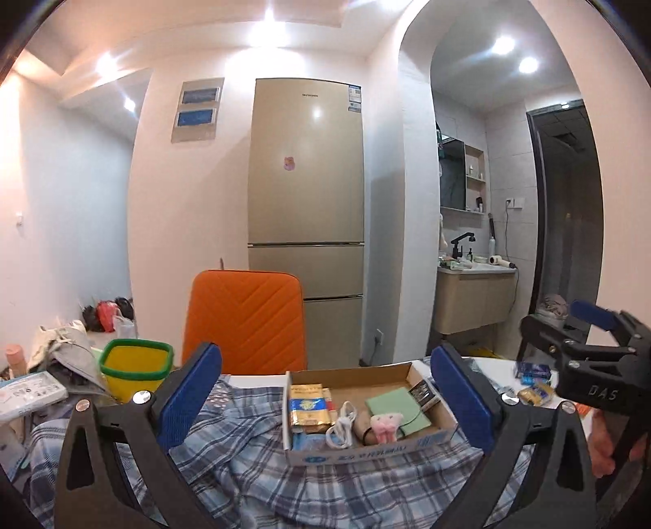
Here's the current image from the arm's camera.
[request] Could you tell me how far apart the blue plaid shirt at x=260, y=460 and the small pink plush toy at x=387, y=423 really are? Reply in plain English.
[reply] It comes to 6.9in.
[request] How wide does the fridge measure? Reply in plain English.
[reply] 20.0in wide.
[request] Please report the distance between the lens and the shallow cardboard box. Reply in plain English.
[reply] Roughly 10.4in.
